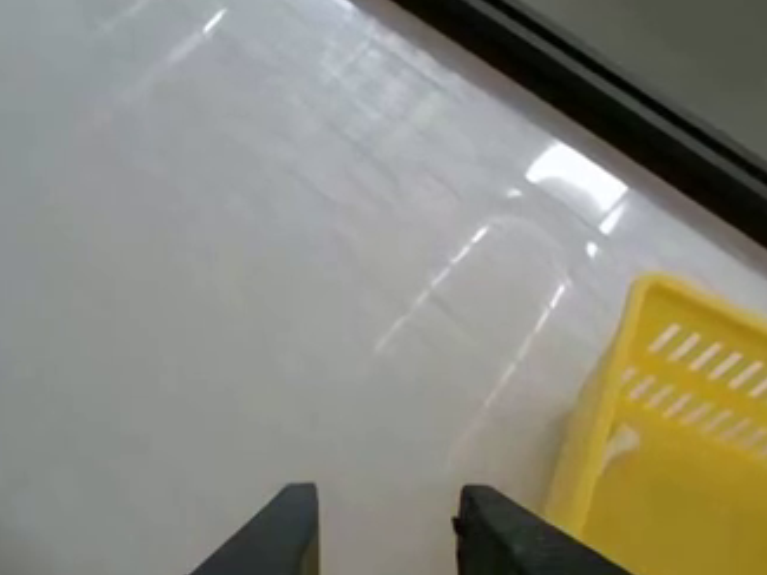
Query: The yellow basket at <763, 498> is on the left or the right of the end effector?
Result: right
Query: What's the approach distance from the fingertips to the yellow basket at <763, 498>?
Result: 139 mm
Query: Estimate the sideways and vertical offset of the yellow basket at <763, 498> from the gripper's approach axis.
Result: right 138 mm, down 70 mm
